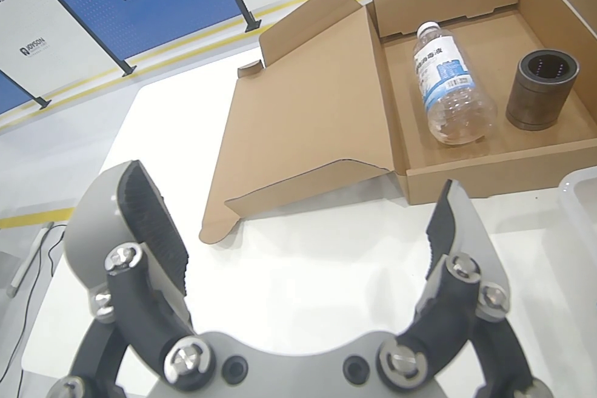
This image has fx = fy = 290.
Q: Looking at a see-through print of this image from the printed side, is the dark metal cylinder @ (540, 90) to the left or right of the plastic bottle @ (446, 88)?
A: right
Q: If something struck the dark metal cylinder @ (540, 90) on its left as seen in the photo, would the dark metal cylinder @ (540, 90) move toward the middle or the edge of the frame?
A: the edge
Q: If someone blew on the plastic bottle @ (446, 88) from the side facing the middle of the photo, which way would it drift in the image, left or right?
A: right
